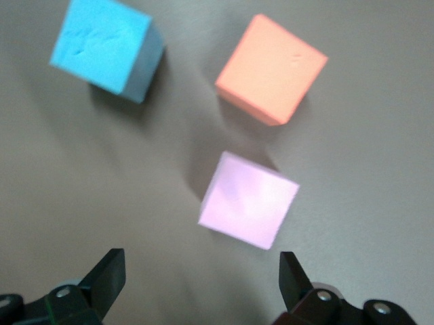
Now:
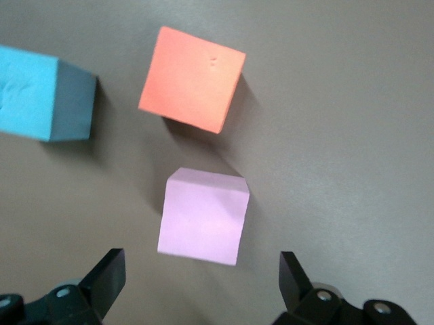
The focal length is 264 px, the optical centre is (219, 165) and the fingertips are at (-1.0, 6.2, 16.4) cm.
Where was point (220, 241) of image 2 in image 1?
[261, 225]
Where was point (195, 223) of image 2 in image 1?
[242, 203]
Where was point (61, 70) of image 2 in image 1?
[150, 29]
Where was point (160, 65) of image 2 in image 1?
[246, 48]
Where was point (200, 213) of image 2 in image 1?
[248, 195]
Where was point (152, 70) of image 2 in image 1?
[238, 51]
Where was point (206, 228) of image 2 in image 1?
[251, 210]
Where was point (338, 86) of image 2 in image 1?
[385, 107]
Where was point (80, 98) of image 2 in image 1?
[150, 62]
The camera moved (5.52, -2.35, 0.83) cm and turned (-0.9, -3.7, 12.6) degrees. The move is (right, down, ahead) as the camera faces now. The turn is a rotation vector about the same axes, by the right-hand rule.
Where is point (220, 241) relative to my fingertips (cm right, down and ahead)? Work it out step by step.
Same point in image 1: (261, 225)
Lens distortion: small
Without the rotation = (261, 225) rotated by (0.9, 3.7, -12.6) degrees = (290, 209)
Parallax in x = 290 - 220 = 70 px
Pixels from centre = 290 - 219 = 71 px
Depth = (focal length * move right - pixels from centre * move ahead) / parallax = (264 * 5.52 - 71 * 0.83) / 70 = (1457.28 - 58.93) / 70 = 1398.35 / 70 = 20.0 cm
Right of the camera = (x - centre x) * depth / focal length = (220 - 219) * 20.0 / 264 = 0.1 cm
Down from the camera = (y - centre y) * depth / focal length = (241 - 165) * 20.0 / 264 = 5.8 cm
Offset = (right, down, depth) - fingertips = (0.1, 5.8, 20.0) - (-1.0, 6.2, 16.4) = (1.1, -0.4, 3.6) cm
Would the fingertips close on that exact spot? no
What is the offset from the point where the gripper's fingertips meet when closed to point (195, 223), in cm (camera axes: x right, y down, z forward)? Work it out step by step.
Same point in image 1: (242, 203)
Lens distortion: small
Without the rotation = (242, 203) rotated by (0.9, 3.7, -12.6) degrees = (266, 191)
Parallax in x = 266 - 195 = 71 px
Pixels from centre = 266 - 219 = 47 px
Depth = (focal length * move right - pixels from centre * move ahead) / parallax = (264 * 5.52 - 47 * 0.83) / 71 = (1457.28 - 39.01) / 71 = 1418.27 / 71 = 20.0 cm
Right of the camera = (x - centre x) * depth / focal length = (195 - 219) * 20.0 / 264 = -1.8 cm
Down from the camera = (y - centre y) * depth / focal length = (223 - 165) * 20.0 / 264 = 4.4 cm
Offset = (right, down, depth) - fingertips = (-1.8, 4.4, 20.0) - (-1.0, 6.2, 16.4) = (-0.8, -1.8, 3.6) cm
Would the fingertips close on that exact spot? no
